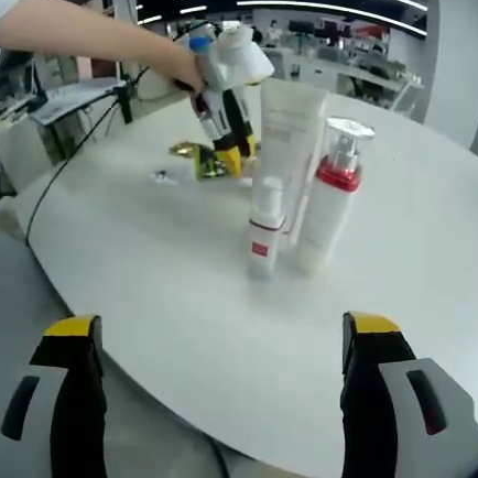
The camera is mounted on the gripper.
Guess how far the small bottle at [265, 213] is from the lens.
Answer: Roughly 18.5 centimetres.
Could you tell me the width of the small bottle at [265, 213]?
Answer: I'd put it at 2.6 centimetres.
